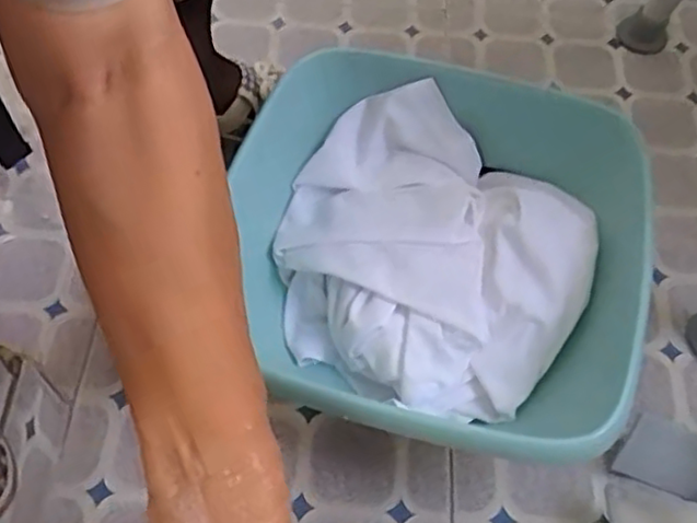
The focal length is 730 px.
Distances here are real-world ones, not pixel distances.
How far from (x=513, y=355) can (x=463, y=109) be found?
237 millimetres

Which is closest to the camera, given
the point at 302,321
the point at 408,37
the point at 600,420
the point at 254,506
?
the point at 254,506

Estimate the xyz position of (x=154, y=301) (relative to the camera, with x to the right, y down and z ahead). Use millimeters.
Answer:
(-85, 18, 323)

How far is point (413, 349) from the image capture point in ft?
1.844

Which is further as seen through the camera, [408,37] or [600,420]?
[408,37]

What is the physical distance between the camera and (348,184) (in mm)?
663

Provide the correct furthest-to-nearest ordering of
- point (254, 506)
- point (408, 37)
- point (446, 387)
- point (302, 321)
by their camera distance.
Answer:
point (408, 37)
point (302, 321)
point (446, 387)
point (254, 506)

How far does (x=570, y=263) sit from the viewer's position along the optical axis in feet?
1.963

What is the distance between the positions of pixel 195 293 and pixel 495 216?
34.6 cm

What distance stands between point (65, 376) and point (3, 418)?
0.430ft

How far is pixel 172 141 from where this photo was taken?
12.82 inches

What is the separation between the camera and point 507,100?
25.81 inches

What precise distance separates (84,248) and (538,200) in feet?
1.349

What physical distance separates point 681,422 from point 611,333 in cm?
11.4

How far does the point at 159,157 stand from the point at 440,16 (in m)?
0.616

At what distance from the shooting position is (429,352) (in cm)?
56.1

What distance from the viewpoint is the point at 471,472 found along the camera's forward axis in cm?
56.5

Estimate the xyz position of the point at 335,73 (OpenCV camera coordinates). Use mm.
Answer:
(-12, -171, 670)

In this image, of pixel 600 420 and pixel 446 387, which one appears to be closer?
pixel 600 420

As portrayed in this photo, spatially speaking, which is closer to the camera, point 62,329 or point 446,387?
point 446,387

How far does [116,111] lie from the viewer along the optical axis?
0.321 meters

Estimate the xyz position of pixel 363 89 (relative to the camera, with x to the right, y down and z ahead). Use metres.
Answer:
(0.014, -0.157, 0.669)

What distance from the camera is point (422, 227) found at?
62.4 centimetres
